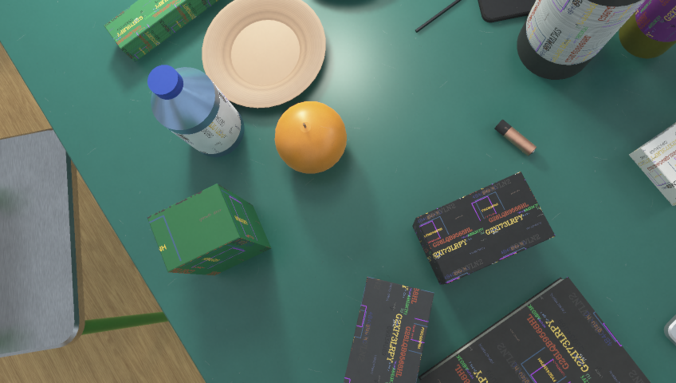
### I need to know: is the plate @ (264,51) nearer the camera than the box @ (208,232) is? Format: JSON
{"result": false}

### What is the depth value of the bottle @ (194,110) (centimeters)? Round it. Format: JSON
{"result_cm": 49}

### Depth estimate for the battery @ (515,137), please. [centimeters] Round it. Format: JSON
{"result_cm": 56}

